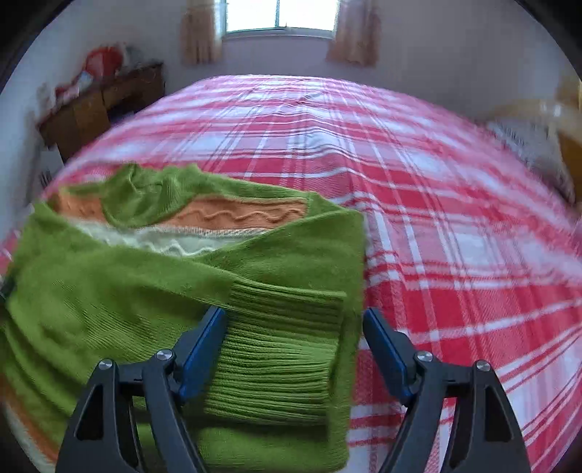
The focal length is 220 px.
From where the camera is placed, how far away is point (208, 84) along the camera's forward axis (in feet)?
2.075

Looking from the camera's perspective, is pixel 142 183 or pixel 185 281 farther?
pixel 142 183

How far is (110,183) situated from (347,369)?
0.274m

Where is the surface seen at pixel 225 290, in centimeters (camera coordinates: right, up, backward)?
(-3.4, -2.0, -10.9)

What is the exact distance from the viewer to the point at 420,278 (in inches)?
5.40

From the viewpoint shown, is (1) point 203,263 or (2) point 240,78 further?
(2) point 240,78

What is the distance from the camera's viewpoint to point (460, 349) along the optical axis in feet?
0.339

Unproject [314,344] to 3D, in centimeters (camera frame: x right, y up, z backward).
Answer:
(1.0, -4.3, -9.7)

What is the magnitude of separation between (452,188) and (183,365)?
1.009 feet

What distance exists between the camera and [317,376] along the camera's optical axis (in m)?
0.083

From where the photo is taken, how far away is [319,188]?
0.192 m

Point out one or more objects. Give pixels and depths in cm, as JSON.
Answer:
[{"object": "bedspread", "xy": [418, 181], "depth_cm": 21.8}, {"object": "sweater", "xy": [145, 284], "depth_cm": 10.7}]

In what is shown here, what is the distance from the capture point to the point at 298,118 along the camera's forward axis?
0.314 meters

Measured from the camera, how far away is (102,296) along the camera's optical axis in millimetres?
101

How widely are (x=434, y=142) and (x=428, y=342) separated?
0.389m

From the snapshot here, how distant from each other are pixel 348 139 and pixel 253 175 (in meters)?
0.151

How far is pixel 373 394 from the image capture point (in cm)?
9.0

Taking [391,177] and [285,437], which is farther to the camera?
[391,177]
